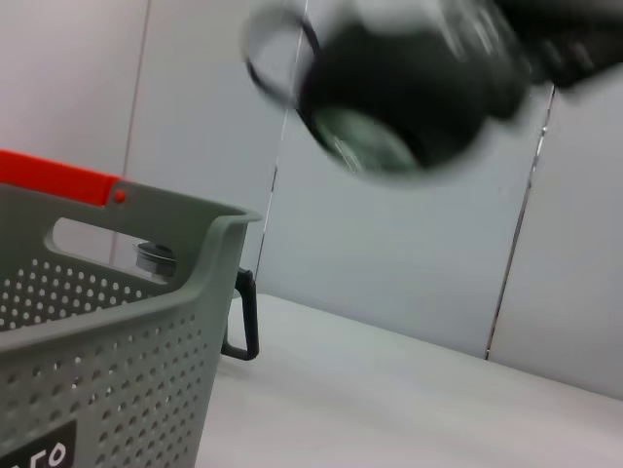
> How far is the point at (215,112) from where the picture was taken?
The point at (215,112) sits about 76.5 centimeters away.
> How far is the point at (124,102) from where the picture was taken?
The point at (124,102) sits about 60.2 centimeters away.
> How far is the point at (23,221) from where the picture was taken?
The point at (23,221) sits about 43.7 centimeters away.
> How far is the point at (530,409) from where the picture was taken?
The point at (530,409) sits about 68.3 centimeters away.
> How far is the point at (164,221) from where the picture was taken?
The point at (164,221) sits about 39.8 centimeters away.
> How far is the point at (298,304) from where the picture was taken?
The point at (298,304) sits about 94.2 centimeters away.
